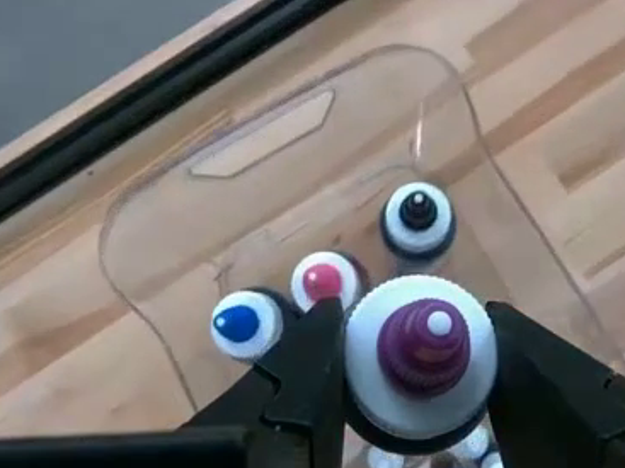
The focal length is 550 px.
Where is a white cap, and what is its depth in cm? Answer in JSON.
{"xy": [375, 371], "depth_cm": 8.9}
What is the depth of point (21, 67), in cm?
120.7
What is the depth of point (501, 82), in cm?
34.1
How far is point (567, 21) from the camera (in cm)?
34.6
